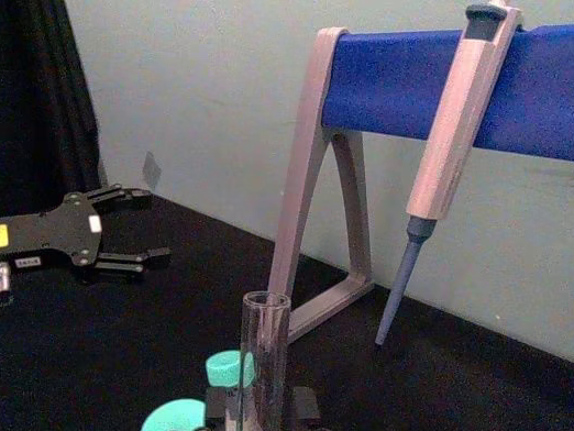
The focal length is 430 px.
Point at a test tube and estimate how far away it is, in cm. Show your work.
Pixel: (258, 365)
Edges: (239, 389), (283, 392)
Apparent span = √((283 − 239)² + (392 − 389)²) = 44 px
Physical span ≈ 1.5 cm
Depth = focal length × physical span / apparent span = 430 × 1.5 / 44 = 14.7 cm
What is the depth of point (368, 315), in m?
0.460
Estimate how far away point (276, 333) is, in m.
0.141
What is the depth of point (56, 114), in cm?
86.6
